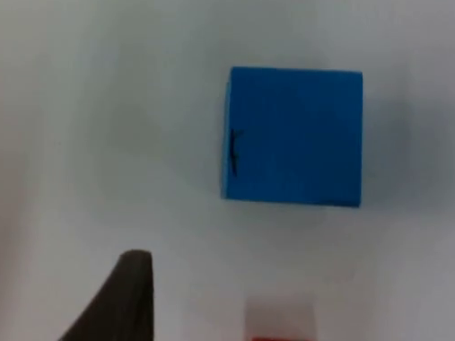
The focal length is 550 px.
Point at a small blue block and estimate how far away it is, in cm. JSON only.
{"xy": [293, 132], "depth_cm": 21.3}
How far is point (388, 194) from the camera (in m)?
0.253
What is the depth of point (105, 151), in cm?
27.2
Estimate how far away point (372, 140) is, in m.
0.256
